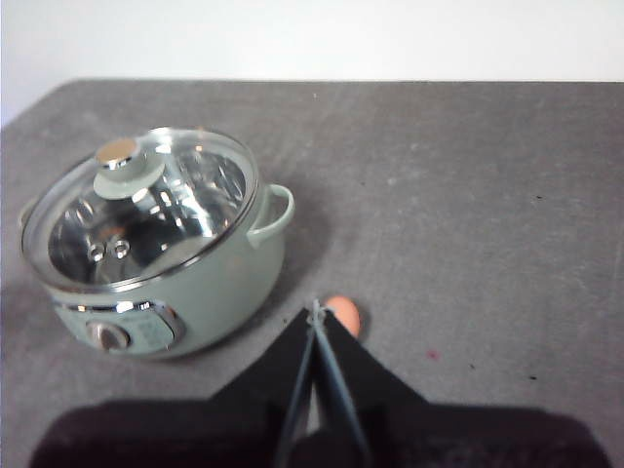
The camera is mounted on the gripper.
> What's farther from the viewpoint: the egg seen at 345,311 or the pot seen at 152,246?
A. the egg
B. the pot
B. the pot
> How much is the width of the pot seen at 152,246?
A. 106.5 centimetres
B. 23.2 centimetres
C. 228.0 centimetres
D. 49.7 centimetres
B. 23.2 centimetres
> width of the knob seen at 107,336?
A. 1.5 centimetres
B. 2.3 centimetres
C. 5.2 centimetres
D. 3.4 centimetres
D. 3.4 centimetres
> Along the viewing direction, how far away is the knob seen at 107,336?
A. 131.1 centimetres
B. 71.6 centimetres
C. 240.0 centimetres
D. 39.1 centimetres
D. 39.1 centimetres
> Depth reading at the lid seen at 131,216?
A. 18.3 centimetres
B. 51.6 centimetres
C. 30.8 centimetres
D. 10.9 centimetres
B. 51.6 centimetres
